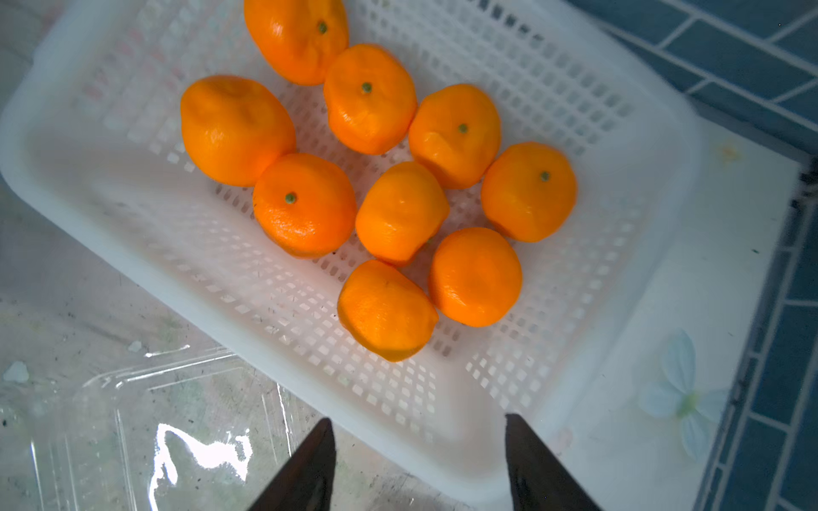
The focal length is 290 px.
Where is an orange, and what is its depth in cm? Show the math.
Pixel: (237, 124)
Edges: (192, 160), (271, 93)
Size in the image = sqrt((271 - 192)^2 + (160 - 93)^2) = 104 px
Real size: about 7.1 cm
Distance from the camera = focal length * real size / size in the image = 290 * 7.1 / 104 = 19.8 cm
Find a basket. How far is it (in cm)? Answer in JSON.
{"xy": [95, 162], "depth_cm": 18.0}
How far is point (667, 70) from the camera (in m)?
0.294
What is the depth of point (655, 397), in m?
0.284
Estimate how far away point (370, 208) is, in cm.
20.6
